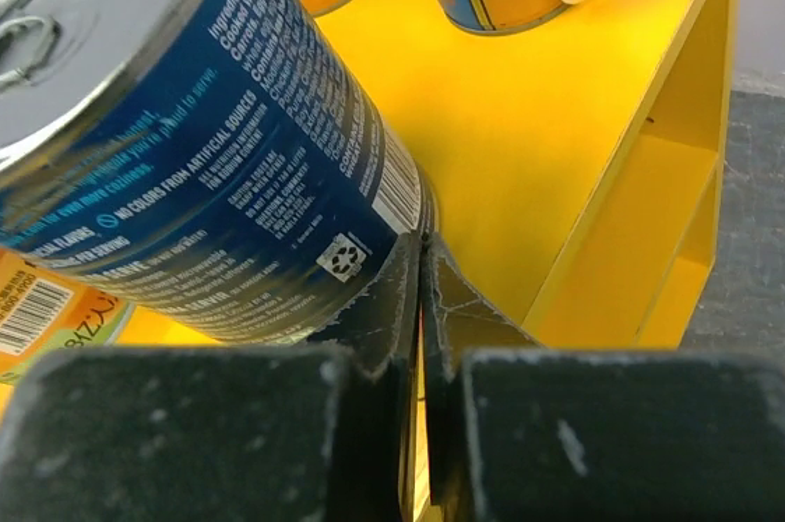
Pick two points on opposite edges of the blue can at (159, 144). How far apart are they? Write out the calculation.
Physical span ≈ 7.2 cm
Opposite edges: (14, 248), (318, 32)
Span in pixels = sqrt((318 - 14)^2 + (248 - 32)^2) = 373 px
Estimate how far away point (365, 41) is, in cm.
24.6
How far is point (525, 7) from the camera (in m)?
0.20
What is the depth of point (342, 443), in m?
0.04
